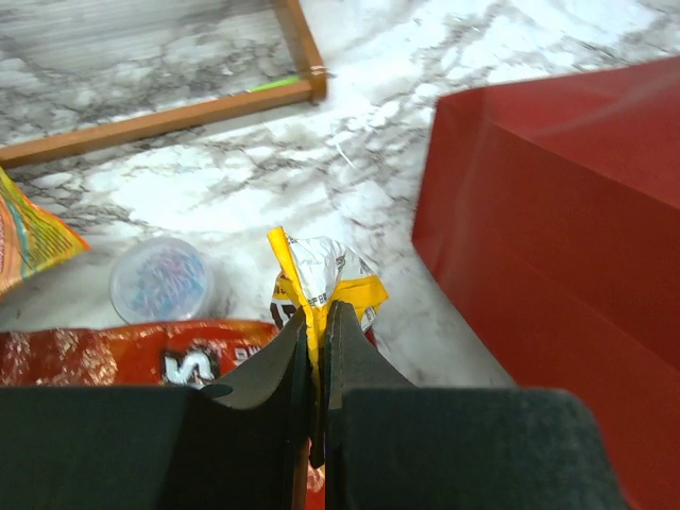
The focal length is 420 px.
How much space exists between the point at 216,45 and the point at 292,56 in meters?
0.065

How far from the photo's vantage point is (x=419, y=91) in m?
0.371

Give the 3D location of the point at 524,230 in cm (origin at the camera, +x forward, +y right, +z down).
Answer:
(20.9, 9.1, -1.5)

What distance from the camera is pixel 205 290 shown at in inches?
10.29

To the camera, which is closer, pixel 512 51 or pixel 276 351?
pixel 276 351

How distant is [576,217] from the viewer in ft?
0.591

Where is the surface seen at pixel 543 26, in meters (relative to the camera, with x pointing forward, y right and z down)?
(0.411, 0.199, -0.234)

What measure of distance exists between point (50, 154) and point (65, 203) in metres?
0.035

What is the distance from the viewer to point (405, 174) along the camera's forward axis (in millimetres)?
350

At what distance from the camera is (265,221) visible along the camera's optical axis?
323 millimetres

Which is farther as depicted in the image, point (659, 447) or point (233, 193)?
point (233, 193)

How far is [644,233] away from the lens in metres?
0.154

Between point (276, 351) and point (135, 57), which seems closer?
point (276, 351)

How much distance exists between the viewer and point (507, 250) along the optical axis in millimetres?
220

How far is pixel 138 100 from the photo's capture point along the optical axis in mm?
329

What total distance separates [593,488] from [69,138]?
0.346m

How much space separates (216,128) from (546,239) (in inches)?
10.20
